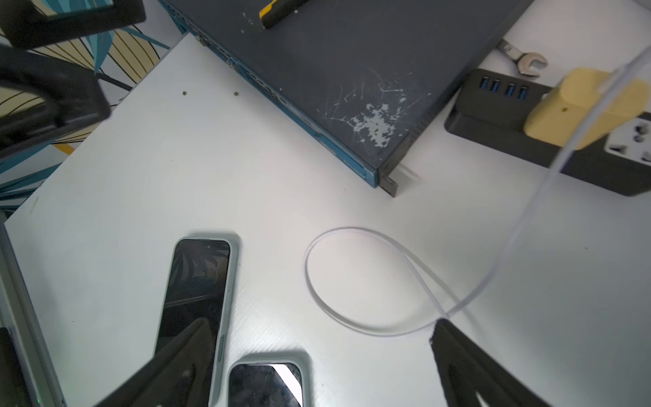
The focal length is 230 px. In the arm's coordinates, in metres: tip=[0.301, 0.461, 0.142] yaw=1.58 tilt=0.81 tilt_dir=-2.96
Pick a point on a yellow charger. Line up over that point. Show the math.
Yellow charger: at (554, 117)
Spot straight below the gripper: (346, 305)
Error right in the picture ~ 0.160 m
Error up in the picture ~ 0.125 m
Picture right, in the arm's axes = (cos(yaw), sin(yaw)) = (cos(1.58), sin(1.58)) = (-0.009, 1.000)
Picture up, in the arm's axes = (-sin(yaw), cos(yaw)) = (-1.000, -0.009)
Move = error right * picture right + error up * picture up = 0.160 * (-0.009, 1.000) + 0.125 * (-1.000, -0.009) = (-0.126, 0.159) m
Target = tip + move = (0.301, 0.461) + (-0.126, 0.159) = (0.175, 0.620) m
Distance to move = sqrt((-0.126)**2 + 0.159**2) = 0.203 m
Lined up already (within 0.02 m)? 0.203 >= 0.02, so no
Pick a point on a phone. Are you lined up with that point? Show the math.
Phone: at (268, 379)
Spot straight below the gripper: (346, 305)
Error right in the picture ~ -0.071 m
Error up in the picture ~ -0.057 m
Picture right, in the arm's axes = (cos(yaw), sin(yaw)) = (cos(1.58), sin(1.58)) = (-0.009, 1.000)
Picture up, in the arm's axes = (-sin(yaw), cos(yaw)) = (-1.000, -0.009)
Move = error right * picture right + error up * picture up = -0.071 * (-0.009, 1.000) + (-0.057) * (-1.000, -0.009) = (0.058, -0.070) m
Target = tip + move = (0.301, 0.461) + (0.058, -0.070) = (0.359, 0.391) m
Distance to move = sqrt(0.058**2 + (-0.070)**2) = 0.091 m
Lined up (within 0.02 m)? 0.091 >= 0.02, so no
